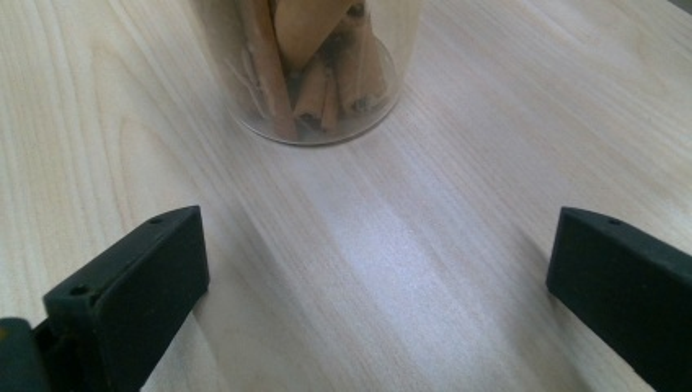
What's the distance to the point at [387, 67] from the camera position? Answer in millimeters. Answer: 106 millimeters from the camera.
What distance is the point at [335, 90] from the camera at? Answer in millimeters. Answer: Around 101 millimeters.
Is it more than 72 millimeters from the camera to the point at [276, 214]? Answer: Yes.
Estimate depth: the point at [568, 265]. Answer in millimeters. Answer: The depth is 77 millimeters.
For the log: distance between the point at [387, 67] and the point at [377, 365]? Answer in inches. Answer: That's roughly 3.3 inches.
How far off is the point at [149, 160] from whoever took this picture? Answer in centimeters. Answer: Around 11.4 centimeters.
